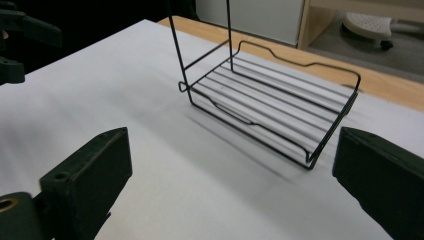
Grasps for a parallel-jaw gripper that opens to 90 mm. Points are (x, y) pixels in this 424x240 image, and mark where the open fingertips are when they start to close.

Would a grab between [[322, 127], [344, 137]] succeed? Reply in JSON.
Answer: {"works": true}

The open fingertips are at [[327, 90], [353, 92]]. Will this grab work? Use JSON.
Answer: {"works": false, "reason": "off_balance"}

